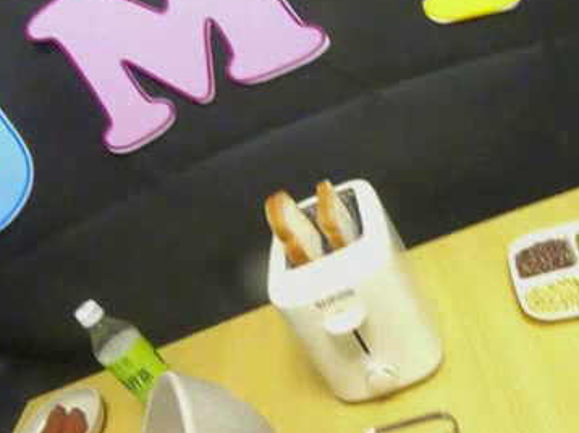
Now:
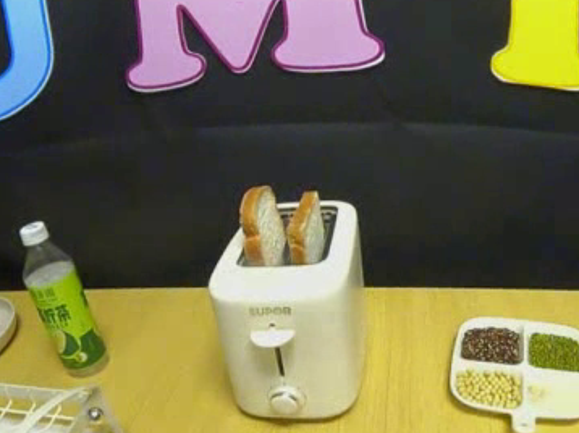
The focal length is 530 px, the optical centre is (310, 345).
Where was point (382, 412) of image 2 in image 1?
[471, 353]
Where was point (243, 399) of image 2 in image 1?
[341, 390]
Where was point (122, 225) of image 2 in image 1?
[163, 278]
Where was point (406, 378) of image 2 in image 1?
[480, 316]
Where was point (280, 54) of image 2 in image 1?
[235, 71]
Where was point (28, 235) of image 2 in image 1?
[84, 317]
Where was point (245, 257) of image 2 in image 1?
[291, 261]
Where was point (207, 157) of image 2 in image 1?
[213, 187]
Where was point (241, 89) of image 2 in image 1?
[215, 116]
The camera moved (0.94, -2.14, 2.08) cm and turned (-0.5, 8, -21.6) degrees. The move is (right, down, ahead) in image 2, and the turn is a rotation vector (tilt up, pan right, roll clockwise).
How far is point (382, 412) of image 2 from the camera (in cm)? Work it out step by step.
Match in image 1: (471, 353)
Lens distortion: too large to triangulate
Depth by eye ≈ 48.8 cm
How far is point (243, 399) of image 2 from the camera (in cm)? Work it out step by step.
Match in image 1: (341, 390)
Lens distortion: too large to triangulate
Depth by eye ≈ 49.1 cm
